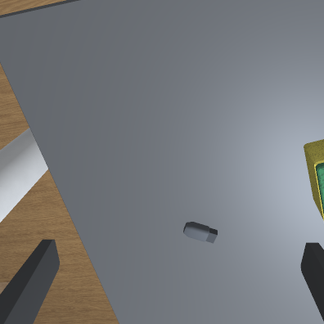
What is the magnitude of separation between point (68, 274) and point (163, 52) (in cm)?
180.7

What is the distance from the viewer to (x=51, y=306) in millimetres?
1971

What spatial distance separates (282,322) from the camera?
0.365 metres

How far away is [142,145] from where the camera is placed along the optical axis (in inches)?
10.47

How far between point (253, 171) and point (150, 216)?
0.113 m

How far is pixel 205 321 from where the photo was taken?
15.16 inches

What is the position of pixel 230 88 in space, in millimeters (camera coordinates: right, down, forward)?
(53, -57, 229)

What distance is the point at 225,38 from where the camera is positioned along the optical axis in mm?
210

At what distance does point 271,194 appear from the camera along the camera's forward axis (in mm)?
273

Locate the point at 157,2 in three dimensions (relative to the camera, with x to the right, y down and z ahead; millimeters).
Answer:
(-3, -111, 206)

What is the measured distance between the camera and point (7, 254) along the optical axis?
176.2 cm

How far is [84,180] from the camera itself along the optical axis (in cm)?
29.5

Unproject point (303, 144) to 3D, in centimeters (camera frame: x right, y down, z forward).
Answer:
(11.9, -1.5, 24.3)

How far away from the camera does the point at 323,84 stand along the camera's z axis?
0.216 meters
